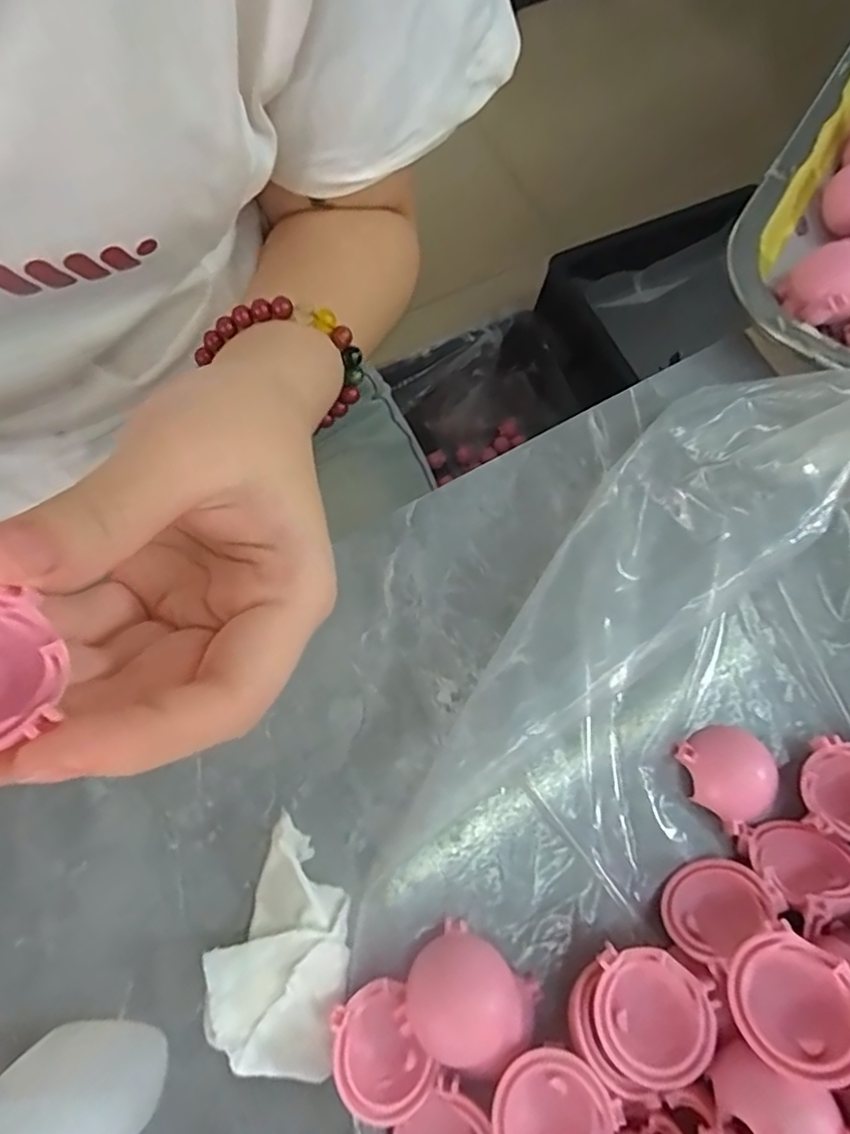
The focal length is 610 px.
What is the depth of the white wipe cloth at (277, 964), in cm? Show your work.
Edge pixels: (284, 810), (259, 1077)
Actual size ≈ 7.3 cm
Size in the image = sqrt((284 - 259)^2 + (1077 - 810)^2) = 268 px
Depth = focal length * actual size / size in the image = 610 * 7.3 / 268 = 16.6 cm
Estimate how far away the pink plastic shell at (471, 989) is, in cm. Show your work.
Edge pixels: (418, 952), (526, 1048)
Actual size ≈ 3.9 cm
Size in the image = sqrt((526 - 418)^2 + (1048 - 952)^2) = 144 px
Depth = focal length * actual size / size in the image = 610 * 3.9 / 144 = 16.5 cm
